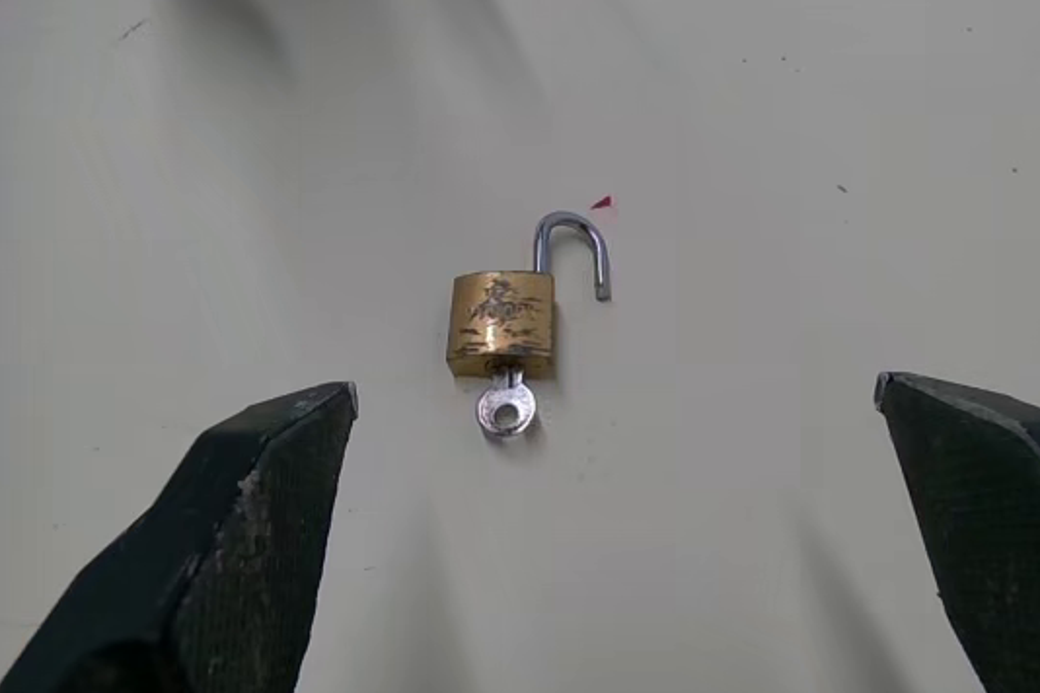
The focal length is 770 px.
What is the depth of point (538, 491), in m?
0.163
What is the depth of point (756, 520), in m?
0.162
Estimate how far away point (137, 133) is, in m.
0.209
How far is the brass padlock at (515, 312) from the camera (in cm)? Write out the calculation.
Physical span: about 2.6 cm
Opposite edges: (459, 276), (553, 336)
Apparent span = sqrt((553 - 459)^2 + (336 - 276)^2) = 112 px
Depth = focal length * physical span / apparent span = 770 * 2.6 / 112 = 17.9 cm
